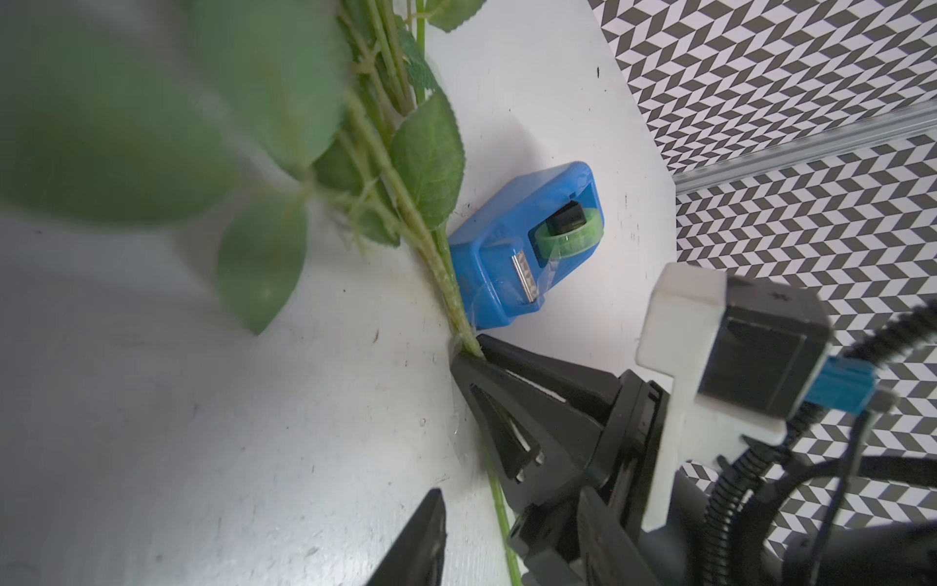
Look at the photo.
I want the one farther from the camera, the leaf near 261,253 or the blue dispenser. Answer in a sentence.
Comparing how far the leaf near 261,253 and the blue dispenser are from the camera, the farther is the blue dispenser.
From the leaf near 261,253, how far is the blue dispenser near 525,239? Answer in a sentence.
The leaf near 261,253 and the blue dispenser near 525,239 sit about 12.5cm from each other.
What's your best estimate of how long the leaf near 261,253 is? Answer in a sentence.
Based on the photo, the length of the leaf near 261,253 is estimated at 4.2cm.
